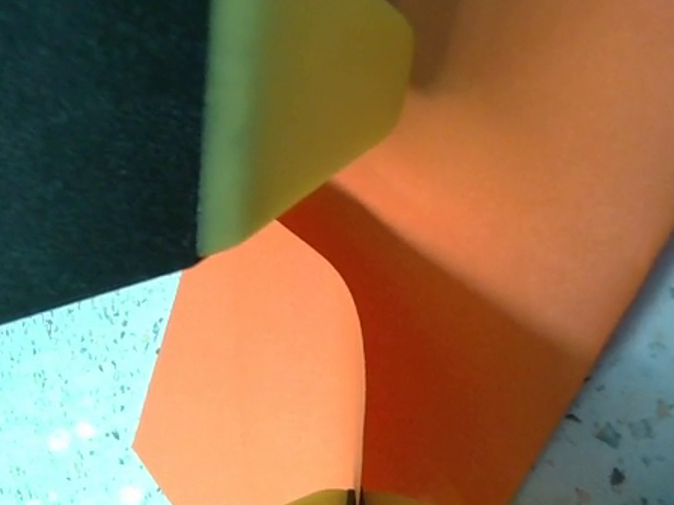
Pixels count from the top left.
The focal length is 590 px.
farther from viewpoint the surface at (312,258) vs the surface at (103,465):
the surface at (103,465)
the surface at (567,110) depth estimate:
8 centimeters
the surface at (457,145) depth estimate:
9 centimeters
